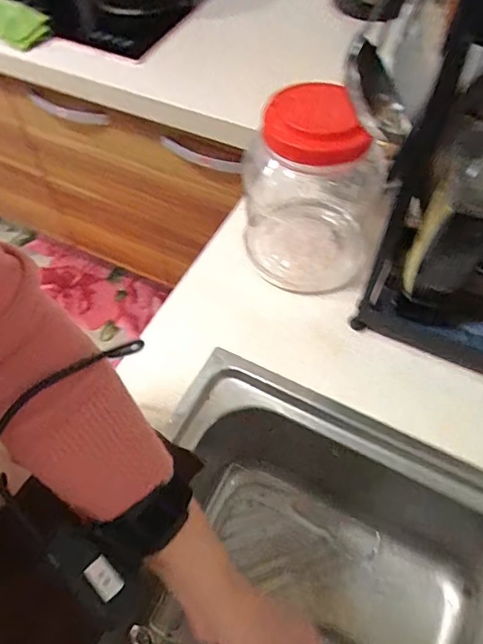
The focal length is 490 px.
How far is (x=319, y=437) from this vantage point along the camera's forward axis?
21.85 inches

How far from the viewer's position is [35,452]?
300 millimetres

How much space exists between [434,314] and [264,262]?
0.225m

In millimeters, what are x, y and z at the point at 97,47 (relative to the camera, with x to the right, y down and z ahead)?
(-279, -533, 942)

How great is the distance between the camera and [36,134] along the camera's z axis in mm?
1135

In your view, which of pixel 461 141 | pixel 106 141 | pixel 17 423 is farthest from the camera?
pixel 106 141

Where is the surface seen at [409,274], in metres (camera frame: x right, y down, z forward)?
(0.197, -0.056, 0.570)

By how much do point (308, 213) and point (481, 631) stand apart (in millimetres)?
547

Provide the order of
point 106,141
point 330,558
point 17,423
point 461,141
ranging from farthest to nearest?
point 106,141 > point 330,558 > point 461,141 > point 17,423

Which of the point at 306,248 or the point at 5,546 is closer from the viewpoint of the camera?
the point at 5,546

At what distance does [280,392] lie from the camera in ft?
1.828

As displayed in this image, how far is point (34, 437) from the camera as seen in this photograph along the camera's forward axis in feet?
0.970

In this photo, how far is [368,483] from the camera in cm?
59.4

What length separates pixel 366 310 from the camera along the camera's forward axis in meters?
0.590

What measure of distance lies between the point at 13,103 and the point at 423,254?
3.250 ft

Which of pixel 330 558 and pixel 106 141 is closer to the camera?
pixel 330 558

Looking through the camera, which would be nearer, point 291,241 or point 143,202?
point 291,241

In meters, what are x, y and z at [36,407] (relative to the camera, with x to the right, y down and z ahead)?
(-0.124, 0.052, 0.294)

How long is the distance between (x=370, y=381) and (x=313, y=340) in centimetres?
8.8

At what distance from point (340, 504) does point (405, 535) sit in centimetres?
8.7

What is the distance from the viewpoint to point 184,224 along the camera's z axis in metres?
1.152

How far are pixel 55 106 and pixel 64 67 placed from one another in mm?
76

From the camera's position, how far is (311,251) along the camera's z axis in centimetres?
66.6
